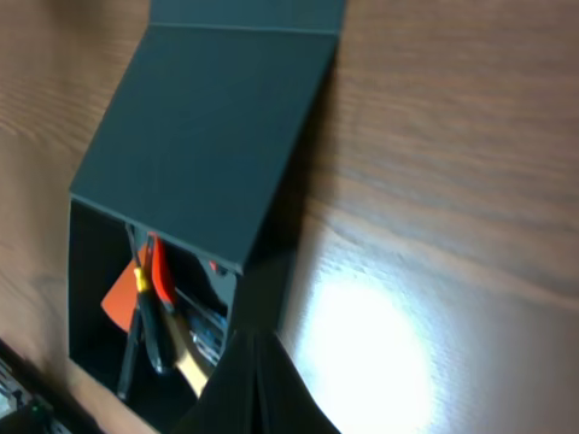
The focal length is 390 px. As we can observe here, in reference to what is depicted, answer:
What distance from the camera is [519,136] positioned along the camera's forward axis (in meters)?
0.242

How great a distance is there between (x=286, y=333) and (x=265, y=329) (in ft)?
0.095

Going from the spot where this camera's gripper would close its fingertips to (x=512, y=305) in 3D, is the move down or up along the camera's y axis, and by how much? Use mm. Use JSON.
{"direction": "down", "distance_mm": 22}

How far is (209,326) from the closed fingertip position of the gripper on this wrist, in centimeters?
29.3

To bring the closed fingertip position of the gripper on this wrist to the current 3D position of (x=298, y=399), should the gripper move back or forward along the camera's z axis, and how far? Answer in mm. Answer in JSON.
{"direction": "back", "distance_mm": 34}

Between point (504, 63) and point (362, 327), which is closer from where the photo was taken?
point (504, 63)

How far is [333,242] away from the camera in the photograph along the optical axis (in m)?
0.311

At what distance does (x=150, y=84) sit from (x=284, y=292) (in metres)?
0.218

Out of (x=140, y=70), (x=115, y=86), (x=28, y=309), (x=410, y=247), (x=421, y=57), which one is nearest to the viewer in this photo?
(x=421, y=57)

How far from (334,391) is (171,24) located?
0.356m

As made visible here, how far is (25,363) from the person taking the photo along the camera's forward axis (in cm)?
62.0

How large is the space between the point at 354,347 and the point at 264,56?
23.9cm

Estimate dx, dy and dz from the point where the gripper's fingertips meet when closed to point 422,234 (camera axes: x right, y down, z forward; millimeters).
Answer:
(100, -22, 183)

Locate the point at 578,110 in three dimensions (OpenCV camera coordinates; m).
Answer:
(0.157, -0.059, 0.228)

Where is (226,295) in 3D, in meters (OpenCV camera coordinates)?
(-0.061, 0.075, 0.370)

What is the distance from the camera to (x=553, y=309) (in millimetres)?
249

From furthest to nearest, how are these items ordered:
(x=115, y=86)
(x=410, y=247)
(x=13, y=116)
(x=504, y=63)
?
(x=13, y=116) > (x=115, y=86) > (x=410, y=247) > (x=504, y=63)

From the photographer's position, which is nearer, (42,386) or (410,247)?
(410,247)

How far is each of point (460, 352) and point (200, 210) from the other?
20.6 centimetres

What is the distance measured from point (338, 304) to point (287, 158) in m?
0.128

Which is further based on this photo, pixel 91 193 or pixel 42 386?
pixel 42 386

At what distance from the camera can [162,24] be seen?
1.167ft

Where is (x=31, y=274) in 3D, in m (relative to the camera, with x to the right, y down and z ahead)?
(-0.392, 0.088, 0.561)

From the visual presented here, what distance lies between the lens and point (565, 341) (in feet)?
0.817

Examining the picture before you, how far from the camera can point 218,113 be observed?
0.981ft

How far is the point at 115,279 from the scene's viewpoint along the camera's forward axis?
41.1 centimetres

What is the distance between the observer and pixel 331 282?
1.044ft
